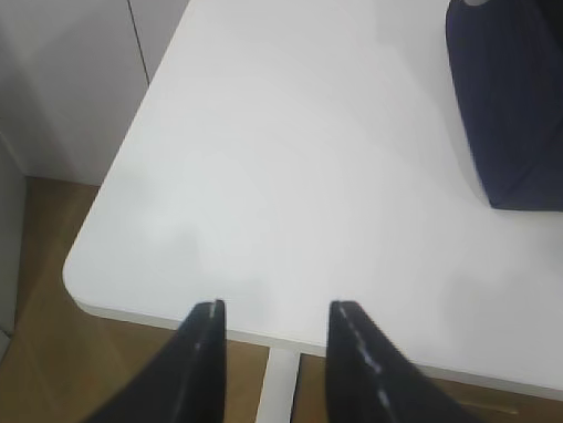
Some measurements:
At which pixel can you see the bag, and how far away, in cm?
(x=539, y=93), 32 cm

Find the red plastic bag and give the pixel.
I can't find the red plastic bag in this picture.

